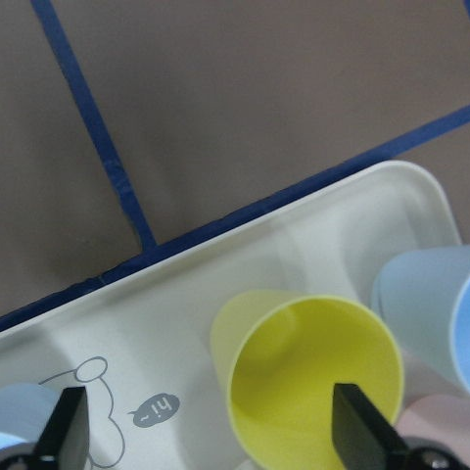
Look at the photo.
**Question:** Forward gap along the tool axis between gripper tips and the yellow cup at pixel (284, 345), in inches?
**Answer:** Around 4.2 in forward.

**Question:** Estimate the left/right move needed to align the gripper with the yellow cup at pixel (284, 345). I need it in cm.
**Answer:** 5.4 cm right.

